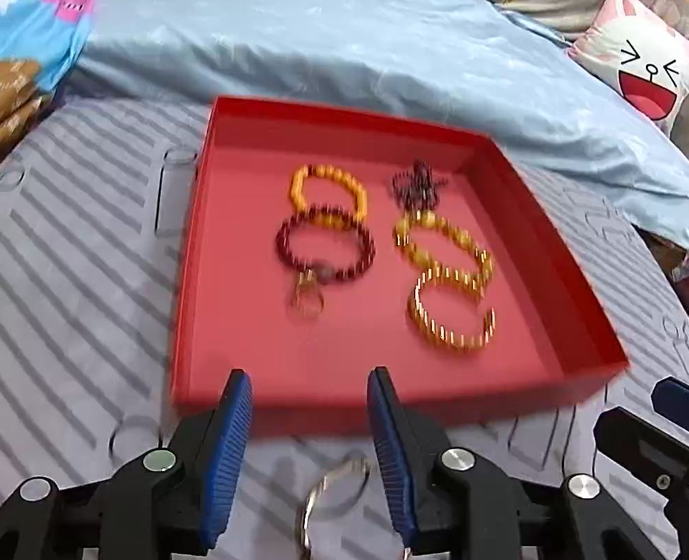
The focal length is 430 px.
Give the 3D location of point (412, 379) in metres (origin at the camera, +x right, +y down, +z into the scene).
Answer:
(0.038, 0.055, 0.231)

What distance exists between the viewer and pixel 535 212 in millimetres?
302

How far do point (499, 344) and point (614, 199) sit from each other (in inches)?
19.15

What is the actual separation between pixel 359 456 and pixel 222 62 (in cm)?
41.6

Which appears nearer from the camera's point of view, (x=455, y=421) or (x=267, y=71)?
(x=455, y=421)

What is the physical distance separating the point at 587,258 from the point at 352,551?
0.330 meters

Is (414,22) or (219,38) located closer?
(219,38)

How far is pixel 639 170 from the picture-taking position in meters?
0.560

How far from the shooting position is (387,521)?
17.8 cm

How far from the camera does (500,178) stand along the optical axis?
1.122 feet

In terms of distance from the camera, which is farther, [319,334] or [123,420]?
[319,334]

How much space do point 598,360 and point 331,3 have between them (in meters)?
0.671

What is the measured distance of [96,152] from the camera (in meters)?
0.293

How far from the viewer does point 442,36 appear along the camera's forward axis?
25.21 inches

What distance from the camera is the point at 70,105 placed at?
33.2 centimetres

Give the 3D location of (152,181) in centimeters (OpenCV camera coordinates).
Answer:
(-14.1, -7.2, 28.6)

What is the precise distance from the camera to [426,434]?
3.59 inches
